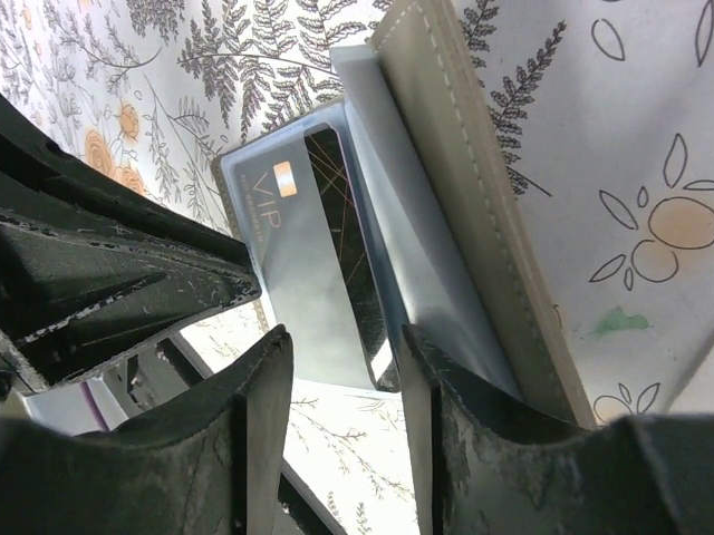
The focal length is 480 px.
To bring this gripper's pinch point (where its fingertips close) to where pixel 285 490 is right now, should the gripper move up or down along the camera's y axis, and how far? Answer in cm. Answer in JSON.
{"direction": "down", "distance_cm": 10.0}

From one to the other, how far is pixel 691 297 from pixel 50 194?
182 millimetres

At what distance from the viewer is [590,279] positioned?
4.59 inches

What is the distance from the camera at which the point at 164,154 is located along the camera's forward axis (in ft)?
0.766

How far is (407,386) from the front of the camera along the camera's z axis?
0.128 metres

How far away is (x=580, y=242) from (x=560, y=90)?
35mm

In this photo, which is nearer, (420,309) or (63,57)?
(420,309)

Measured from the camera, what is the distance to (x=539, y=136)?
0.115 m

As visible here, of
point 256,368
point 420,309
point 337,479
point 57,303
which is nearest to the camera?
point 256,368

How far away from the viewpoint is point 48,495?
1.39 inches

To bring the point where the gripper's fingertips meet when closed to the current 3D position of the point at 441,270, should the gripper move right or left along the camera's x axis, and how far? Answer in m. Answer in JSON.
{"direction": "right", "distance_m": 0.026}

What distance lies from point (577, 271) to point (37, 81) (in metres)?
0.357

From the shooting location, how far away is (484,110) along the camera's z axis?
115 millimetres

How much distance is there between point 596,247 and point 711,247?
0.87 inches

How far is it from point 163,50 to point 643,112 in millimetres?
190

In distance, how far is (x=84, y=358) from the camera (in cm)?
16.8

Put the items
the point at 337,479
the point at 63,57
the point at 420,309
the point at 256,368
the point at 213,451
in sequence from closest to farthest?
the point at 213,451 → the point at 256,368 → the point at 420,309 → the point at 337,479 → the point at 63,57

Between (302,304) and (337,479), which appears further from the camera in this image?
(337,479)

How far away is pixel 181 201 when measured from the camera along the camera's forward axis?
9.29 inches

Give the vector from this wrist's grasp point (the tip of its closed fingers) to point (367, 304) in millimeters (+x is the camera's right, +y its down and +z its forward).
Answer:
(7, -8, 3)

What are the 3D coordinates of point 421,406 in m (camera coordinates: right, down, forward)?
(0.014, 0.030, 0.104)

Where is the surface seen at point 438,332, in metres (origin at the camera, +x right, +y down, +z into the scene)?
(0.023, 0.018, 0.134)

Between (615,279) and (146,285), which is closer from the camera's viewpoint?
(615,279)

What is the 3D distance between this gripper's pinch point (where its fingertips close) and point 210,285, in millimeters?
56

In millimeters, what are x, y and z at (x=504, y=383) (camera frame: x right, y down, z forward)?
(39, 31, 128)

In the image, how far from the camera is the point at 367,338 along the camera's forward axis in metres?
0.157
